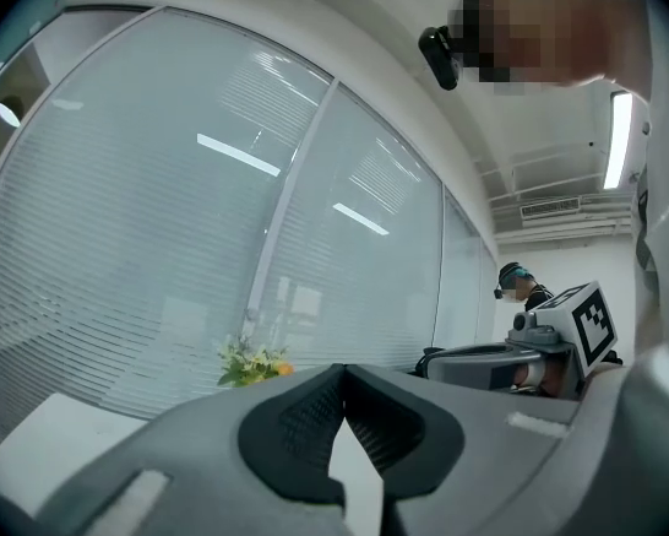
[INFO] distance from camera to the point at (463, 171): 170.5 centimeters.
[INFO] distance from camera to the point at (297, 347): 57.1 centimeters.
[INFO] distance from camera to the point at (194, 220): 42.5 centimeters.
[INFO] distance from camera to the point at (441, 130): 147.7 centimeters.
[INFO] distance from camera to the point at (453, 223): 134.9 centimeters.
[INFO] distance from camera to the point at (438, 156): 132.1 centimeters.
